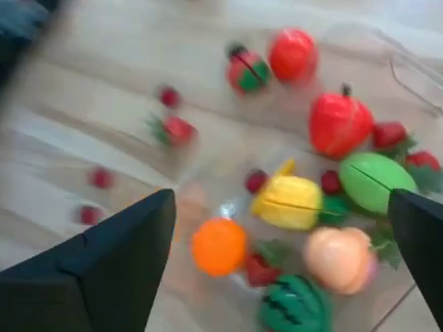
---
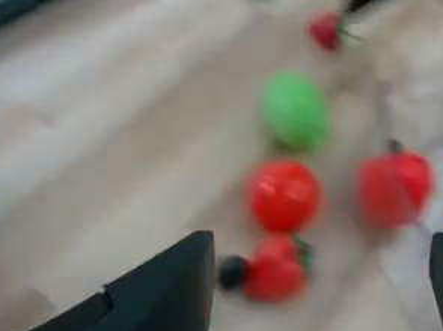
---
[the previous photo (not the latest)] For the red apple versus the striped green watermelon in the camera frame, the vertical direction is up.
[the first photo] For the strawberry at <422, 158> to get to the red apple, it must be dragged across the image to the left.
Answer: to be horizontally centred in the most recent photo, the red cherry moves left.
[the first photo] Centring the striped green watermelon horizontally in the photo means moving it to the left.
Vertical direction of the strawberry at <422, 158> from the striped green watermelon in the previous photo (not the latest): up
